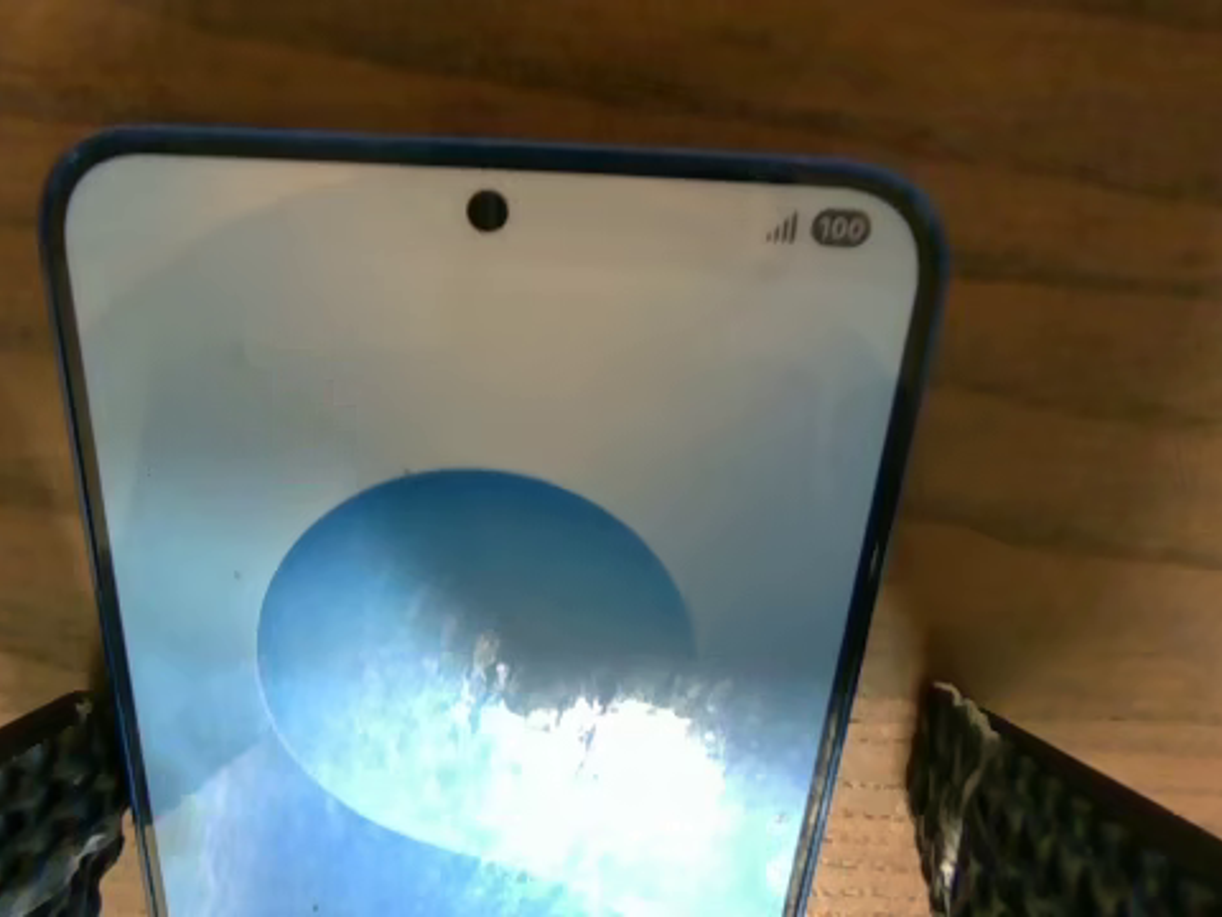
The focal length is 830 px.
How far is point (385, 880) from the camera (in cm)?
9.5
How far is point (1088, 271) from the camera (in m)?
0.075
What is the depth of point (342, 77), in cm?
7.0
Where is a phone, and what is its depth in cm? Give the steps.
Pixel: (497, 383)
Endpoints: (85, 518), (887, 536)
Size in the image = √((887 − 85)² + (536 − 518)²) = 802 px
Physical size ≈ 7.8 cm
Distance = focal length × physical size / size in the image = 830 × 7.8 / 802 = 8.1 cm
